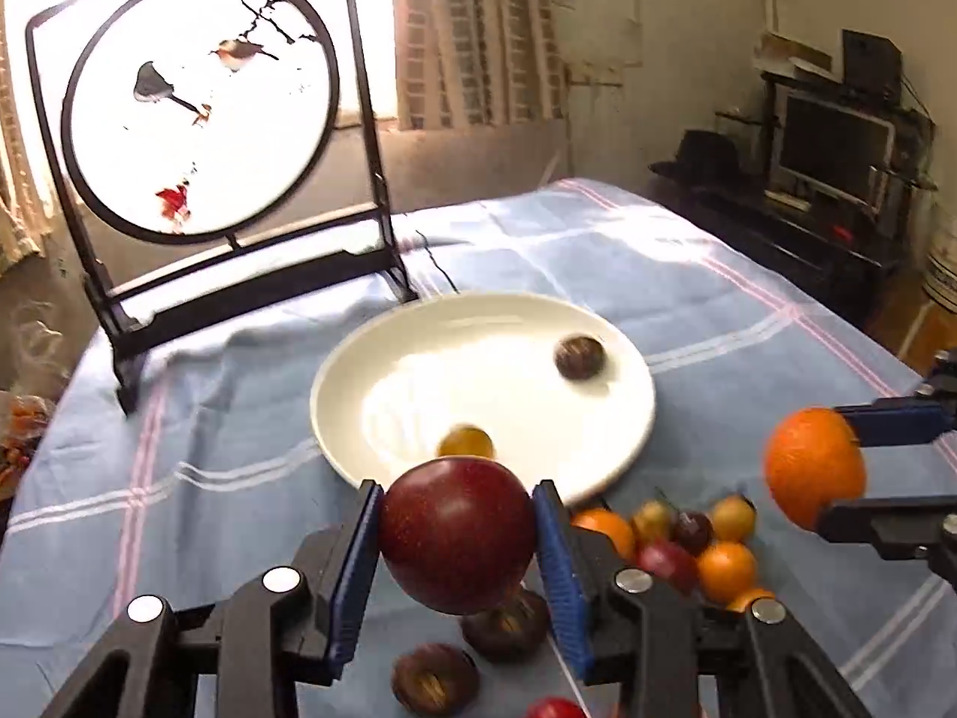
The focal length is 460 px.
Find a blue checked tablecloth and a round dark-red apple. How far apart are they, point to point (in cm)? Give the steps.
Blue checked tablecloth: pixel (222, 412), depth ~ 38.6 cm
Round dark-red apple: pixel (457, 534), depth ~ 10.0 cm
Gap in the image plane ~ 21.4 cm
Depth gap = 38.6 - 10.0 = 28.6 cm
Total distance = sqrt(gap in the image plane**2 + depth gap**2) = sqrt(21.4**2 + 28.6**2) = 35.7 cm
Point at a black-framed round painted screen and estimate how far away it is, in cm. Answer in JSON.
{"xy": [200, 104], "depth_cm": 34.7}
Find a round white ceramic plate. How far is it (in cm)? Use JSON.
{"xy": [388, 359], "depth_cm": 40.4}
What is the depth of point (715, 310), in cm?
44.3
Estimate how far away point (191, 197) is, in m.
0.395
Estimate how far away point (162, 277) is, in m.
0.424
